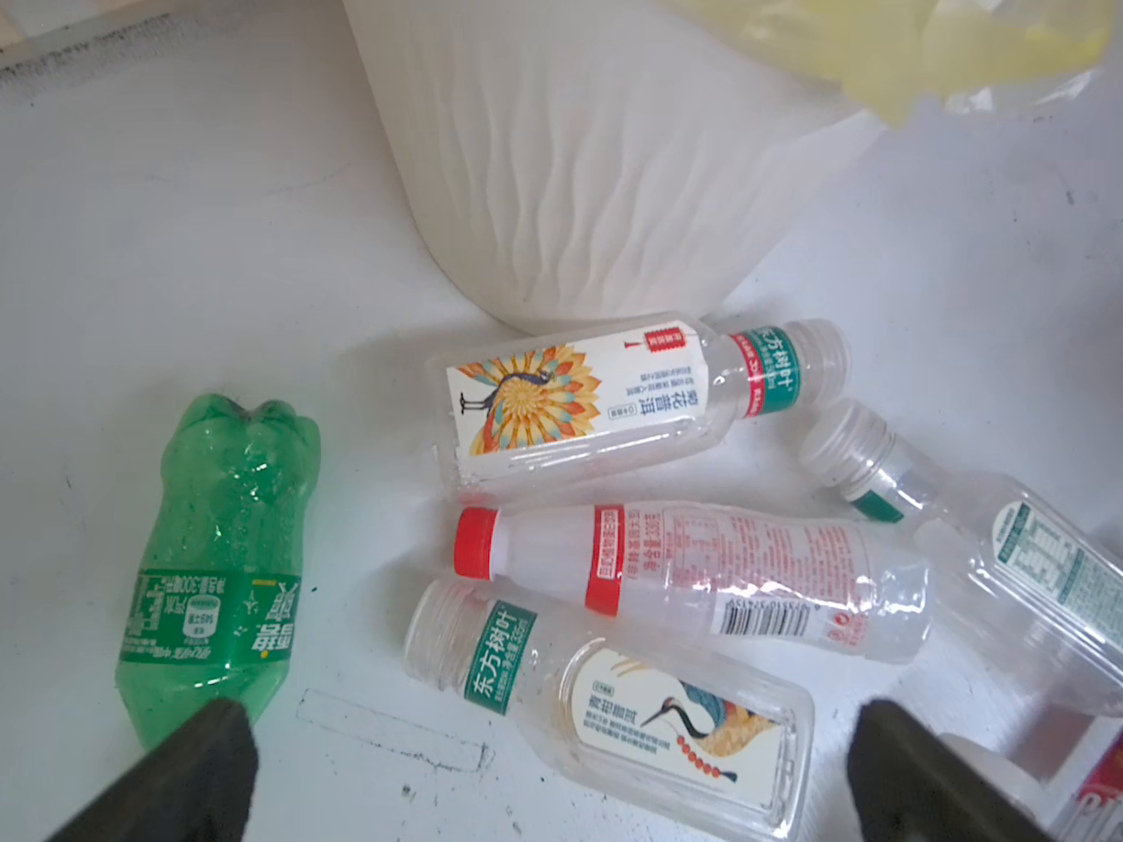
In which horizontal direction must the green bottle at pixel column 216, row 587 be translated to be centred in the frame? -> Right.
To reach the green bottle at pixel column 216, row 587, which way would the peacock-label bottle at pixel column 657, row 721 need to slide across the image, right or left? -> Left.
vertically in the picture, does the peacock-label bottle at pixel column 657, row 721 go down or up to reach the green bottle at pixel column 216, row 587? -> Up.
